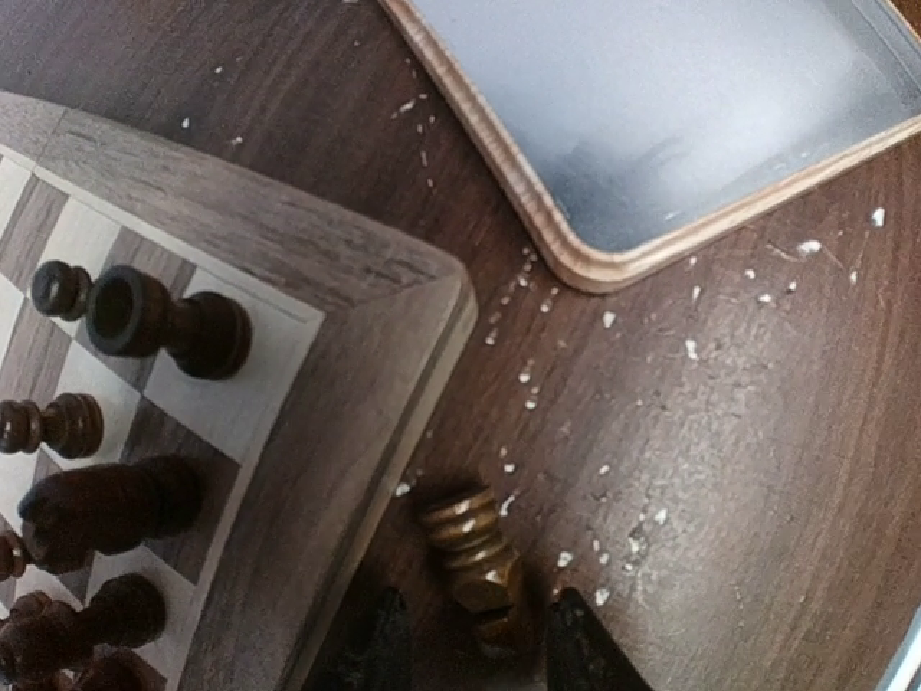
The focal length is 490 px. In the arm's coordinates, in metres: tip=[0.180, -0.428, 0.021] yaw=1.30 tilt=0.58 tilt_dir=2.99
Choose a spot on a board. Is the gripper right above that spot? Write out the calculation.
Board: at (298, 445)
Going straight down, the gripper lands at: (479, 611)
Gap right in the picture: about -0.032 m
Gap up in the picture: about 0.035 m
Picture right, in the arm's axes = (cos(yaw), sin(yaw)) = (cos(1.30), sin(1.30)) = (0.267, 0.964)
Picture up, in the arm's axes = (-sin(yaw), cos(yaw)) = (-0.964, 0.267)
Move = gap right * picture right + gap up * picture up = -0.032 * (0.267, 0.964) + 0.035 * (-0.964, 0.267) = (-0.042, -0.022) m
Target = tip + move = (0.180, -0.428) + (-0.042, -0.022) = (0.138, -0.450) m
Length of the move = sqrt((-0.042)^2 + (-0.022)^2) = 0.047 m
Lined up (within 0.02 m)? 0.047 >= 0.02, so no
